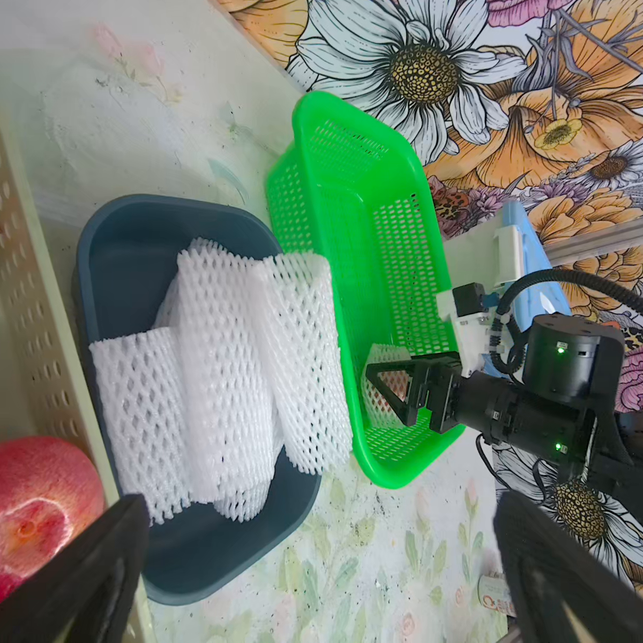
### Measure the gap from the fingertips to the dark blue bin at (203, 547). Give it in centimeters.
22.1

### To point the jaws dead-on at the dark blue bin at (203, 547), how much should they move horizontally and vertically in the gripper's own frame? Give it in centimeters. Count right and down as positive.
[-9.0, 17.5]

